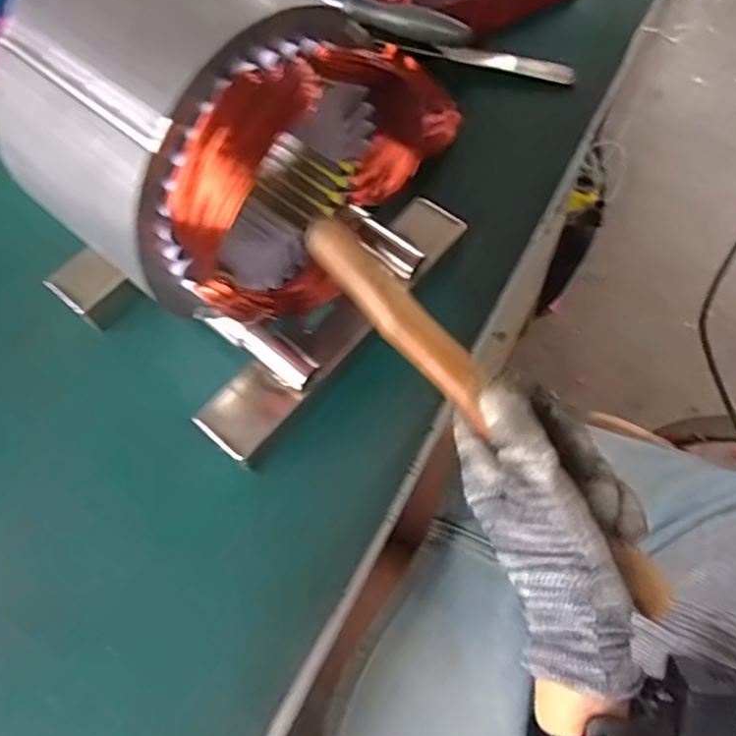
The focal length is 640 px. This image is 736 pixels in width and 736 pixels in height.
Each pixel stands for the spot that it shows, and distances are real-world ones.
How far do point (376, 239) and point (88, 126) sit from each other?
0.562ft

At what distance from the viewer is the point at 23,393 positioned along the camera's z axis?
1.343ft

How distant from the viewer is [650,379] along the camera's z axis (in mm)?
1116

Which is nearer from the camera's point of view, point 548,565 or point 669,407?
point 548,565

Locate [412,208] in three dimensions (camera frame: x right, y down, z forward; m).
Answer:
(0.028, -0.102, 0.402)

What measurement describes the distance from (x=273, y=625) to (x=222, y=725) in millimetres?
50

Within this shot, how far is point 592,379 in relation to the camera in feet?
3.717

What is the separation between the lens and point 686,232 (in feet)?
3.908

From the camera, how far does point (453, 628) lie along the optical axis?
1.537ft

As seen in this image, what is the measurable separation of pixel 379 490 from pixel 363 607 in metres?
0.163

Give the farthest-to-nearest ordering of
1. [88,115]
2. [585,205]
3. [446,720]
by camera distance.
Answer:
1. [585,205]
2. [446,720]
3. [88,115]

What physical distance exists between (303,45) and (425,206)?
158mm

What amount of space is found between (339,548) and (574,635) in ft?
0.480

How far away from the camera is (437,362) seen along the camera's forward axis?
12.07 inches

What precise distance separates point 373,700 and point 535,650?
9.25 inches

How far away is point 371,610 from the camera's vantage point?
50.1 centimetres

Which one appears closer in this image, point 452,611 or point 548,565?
point 548,565

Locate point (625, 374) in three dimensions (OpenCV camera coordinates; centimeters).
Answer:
(45.9, 1.2, 112.5)

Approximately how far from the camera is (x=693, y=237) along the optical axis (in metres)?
1.192

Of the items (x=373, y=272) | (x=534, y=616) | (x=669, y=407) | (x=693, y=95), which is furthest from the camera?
(x=693, y=95)

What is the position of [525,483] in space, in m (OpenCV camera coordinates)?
(0.068, 0.050, 0.276)

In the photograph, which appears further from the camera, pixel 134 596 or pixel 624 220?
pixel 624 220

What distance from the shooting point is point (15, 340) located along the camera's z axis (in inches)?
16.63
